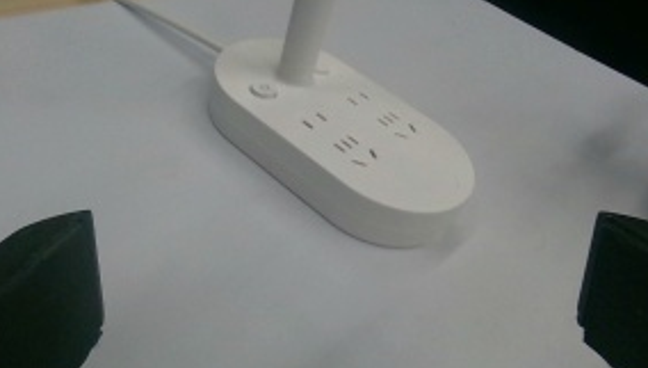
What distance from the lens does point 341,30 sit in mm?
456

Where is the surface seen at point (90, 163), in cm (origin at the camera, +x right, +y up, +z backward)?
(-12.5, 1.1, -25.6)

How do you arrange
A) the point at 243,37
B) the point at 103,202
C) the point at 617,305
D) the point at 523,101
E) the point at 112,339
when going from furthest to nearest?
1. the point at 523,101
2. the point at 243,37
3. the point at 103,202
4. the point at 112,339
5. the point at 617,305

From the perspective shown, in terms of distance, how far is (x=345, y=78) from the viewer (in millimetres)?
331

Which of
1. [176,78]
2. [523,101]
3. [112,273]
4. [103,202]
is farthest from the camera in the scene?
[523,101]

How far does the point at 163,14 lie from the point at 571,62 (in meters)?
0.423

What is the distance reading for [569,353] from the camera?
254 millimetres

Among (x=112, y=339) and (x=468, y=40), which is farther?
(x=468, y=40)

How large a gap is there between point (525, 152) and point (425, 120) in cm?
11.1

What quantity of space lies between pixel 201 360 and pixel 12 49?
249mm

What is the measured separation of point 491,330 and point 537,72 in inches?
13.18

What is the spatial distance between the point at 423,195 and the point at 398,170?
2.1 cm

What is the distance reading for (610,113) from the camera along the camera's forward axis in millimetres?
479

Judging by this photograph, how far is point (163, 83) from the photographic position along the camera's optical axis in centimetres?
32.6

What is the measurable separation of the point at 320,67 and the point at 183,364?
0.687 ft

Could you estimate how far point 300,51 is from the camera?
291mm

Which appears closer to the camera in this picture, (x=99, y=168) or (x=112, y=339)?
(x=112, y=339)

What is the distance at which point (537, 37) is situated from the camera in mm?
572

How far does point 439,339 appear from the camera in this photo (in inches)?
9.34

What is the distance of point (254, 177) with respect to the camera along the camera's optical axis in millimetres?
283

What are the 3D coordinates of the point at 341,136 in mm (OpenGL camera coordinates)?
(9, 27, -283)

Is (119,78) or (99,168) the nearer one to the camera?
(99,168)

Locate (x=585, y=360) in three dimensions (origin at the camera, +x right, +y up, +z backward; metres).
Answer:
(0.130, -0.088, -0.253)
